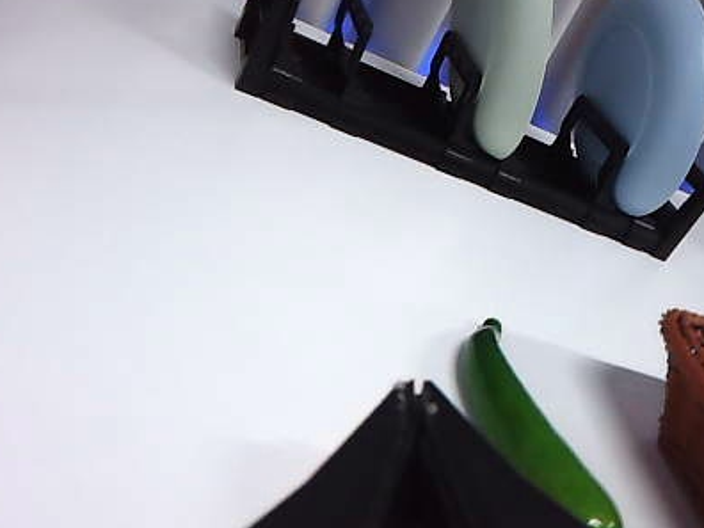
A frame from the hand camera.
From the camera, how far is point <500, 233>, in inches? 23.3 inches.
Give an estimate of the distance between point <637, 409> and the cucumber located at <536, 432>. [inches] 6.0 inches.
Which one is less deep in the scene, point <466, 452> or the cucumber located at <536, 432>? Point <466, 452>.
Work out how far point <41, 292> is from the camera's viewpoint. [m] 0.328 meters.
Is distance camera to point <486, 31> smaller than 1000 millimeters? Yes.
